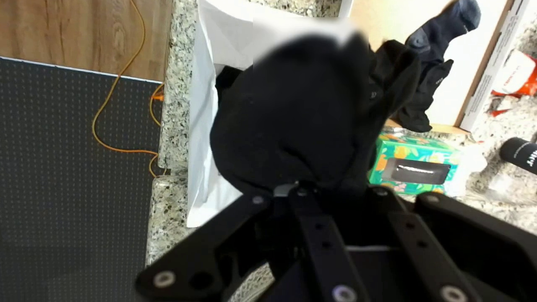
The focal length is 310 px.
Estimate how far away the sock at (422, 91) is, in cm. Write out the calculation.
True size ≈ 14.8 cm
Endpoints: (410, 130), (432, 64)
Size in the image = √((432 - 410)² + (130 - 64)²) = 70 px
Distance from the camera = focal length × true size / size in the image = 310 × 14.8 / 70 = 65.5 cm
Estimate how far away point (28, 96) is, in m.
1.26
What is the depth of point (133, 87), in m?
1.35
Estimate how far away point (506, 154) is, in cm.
84.3
